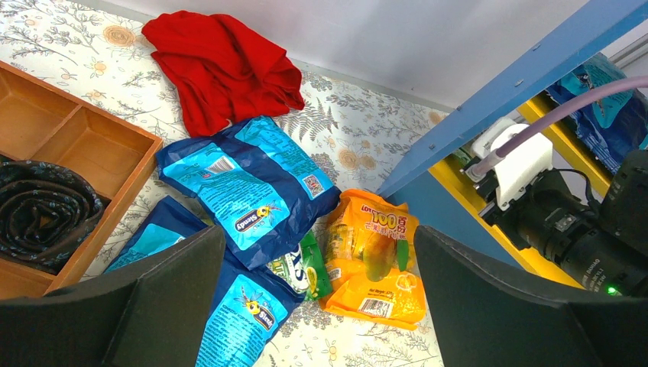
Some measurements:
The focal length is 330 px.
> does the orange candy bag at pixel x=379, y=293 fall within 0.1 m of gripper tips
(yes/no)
no
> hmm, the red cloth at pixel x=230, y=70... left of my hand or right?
left
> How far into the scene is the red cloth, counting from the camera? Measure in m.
0.466 m
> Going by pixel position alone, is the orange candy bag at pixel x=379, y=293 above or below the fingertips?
below
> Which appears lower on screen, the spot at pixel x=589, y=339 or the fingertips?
the spot at pixel x=589, y=339
